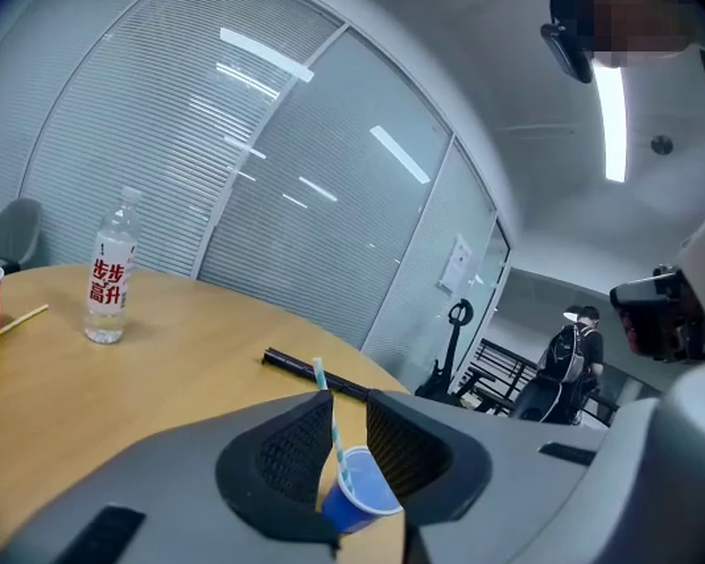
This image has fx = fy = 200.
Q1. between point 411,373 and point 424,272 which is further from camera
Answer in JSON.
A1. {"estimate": "point 411,373"}

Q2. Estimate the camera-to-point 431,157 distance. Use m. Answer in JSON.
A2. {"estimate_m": 1.26}

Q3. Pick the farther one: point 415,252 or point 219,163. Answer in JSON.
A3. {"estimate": "point 415,252"}

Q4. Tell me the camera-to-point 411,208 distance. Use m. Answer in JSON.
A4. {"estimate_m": 1.27}

